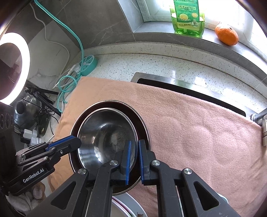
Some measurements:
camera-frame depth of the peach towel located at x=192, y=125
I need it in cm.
approx. 17.1 centimetres
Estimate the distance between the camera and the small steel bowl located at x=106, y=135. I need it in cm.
approx. 16.9 centimetres
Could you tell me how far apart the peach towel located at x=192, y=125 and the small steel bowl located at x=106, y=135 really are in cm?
approx. 15.5 centimetres
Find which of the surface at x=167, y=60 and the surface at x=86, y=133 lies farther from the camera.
the surface at x=167, y=60
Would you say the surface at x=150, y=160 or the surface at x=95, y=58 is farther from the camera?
the surface at x=95, y=58
